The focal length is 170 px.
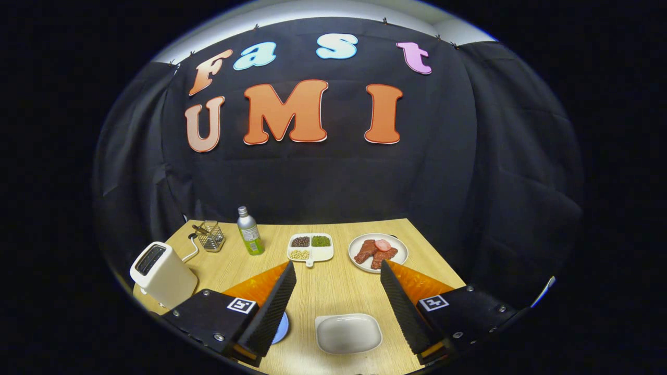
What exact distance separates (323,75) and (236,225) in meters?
0.859

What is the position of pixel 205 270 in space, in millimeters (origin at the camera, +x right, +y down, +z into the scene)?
(-447, 292, 387)

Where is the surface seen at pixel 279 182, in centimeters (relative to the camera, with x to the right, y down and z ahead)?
(-26.6, -6.5, 73.7)

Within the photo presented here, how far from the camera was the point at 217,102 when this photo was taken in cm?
54.2

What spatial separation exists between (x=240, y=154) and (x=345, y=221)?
62.2 centimetres

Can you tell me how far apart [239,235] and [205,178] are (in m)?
0.457

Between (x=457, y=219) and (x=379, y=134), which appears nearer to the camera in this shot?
(x=379, y=134)

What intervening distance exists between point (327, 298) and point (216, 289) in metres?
0.331

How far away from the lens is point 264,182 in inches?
29.01

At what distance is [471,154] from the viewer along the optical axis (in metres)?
0.679

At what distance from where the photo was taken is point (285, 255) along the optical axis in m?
0.536

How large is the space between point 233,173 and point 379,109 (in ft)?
2.449

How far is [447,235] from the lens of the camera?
0.873 meters

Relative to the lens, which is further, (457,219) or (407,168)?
(457,219)

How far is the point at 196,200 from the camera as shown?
0.814 meters

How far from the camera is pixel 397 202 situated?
0.796m

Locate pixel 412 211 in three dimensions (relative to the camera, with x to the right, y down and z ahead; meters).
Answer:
(0.385, 0.098, 0.818)

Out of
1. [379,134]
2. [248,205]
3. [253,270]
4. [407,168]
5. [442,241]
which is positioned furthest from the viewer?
[442,241]

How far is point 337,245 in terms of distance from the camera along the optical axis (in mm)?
607

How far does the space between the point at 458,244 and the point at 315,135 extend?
3.570 ft

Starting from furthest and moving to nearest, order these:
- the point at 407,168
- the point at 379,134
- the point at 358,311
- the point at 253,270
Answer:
the point at 407,168 > the point at 379,134 > the point at 253,270 > the point at 358,311

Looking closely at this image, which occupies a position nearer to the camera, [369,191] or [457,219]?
[369,191]

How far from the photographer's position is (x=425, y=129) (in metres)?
0.649
